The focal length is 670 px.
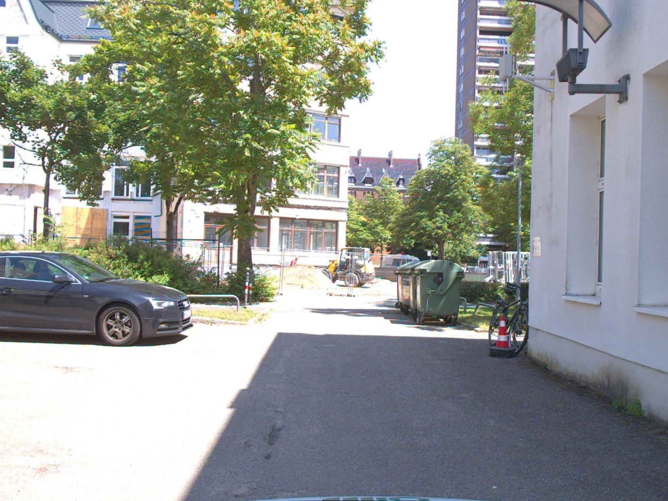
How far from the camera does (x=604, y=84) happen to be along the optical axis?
707 cm

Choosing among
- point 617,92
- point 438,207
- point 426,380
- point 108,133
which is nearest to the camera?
point 617,92

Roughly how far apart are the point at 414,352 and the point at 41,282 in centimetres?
588

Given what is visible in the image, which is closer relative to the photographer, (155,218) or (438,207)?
(155,218)

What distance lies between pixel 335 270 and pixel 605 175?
36.3 metres

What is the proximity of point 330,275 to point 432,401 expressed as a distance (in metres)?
37.0

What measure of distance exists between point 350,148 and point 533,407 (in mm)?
48183

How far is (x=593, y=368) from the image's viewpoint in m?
7.91

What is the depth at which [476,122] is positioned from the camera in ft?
73.2

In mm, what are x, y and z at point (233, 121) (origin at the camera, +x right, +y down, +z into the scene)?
(-3229, -3963, 21727)

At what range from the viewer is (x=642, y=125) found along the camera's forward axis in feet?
22.4

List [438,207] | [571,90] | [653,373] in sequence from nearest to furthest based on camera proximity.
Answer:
[653,373], [571,90], [438,207]

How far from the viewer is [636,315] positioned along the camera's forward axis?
22.5 feet

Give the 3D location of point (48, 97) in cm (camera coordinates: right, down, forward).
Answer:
(-822, -421, 1946)

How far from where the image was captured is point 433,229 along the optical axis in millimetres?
60778

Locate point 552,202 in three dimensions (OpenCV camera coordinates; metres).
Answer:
(3.08, -0.65, 9.49)

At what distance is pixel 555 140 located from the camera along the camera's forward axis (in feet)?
30.9

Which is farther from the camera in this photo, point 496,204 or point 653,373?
point 496,204

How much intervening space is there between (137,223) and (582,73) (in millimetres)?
49328

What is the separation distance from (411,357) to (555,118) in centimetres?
389

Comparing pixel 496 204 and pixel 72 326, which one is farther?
pixel 496 204

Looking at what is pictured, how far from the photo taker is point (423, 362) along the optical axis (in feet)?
31.8

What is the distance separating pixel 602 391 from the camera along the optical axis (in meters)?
7.63
